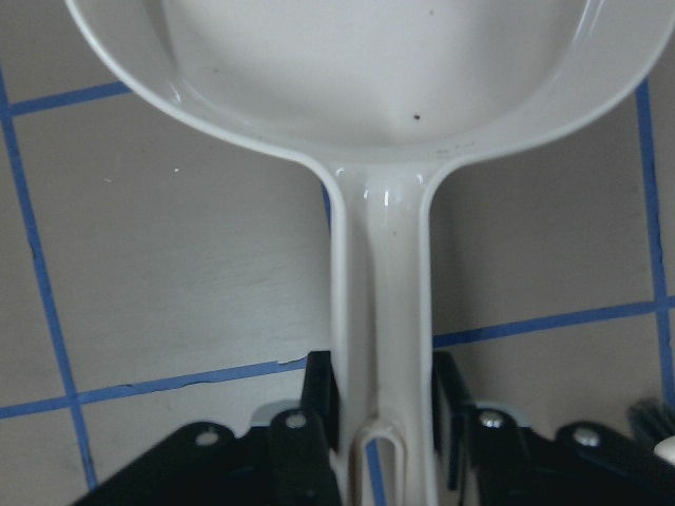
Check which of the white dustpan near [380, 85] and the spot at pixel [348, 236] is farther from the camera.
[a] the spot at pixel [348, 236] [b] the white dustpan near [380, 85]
b
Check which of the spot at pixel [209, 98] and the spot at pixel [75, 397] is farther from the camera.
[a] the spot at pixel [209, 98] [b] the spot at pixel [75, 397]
b
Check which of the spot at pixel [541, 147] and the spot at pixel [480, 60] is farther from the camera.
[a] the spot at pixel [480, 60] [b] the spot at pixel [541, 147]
b
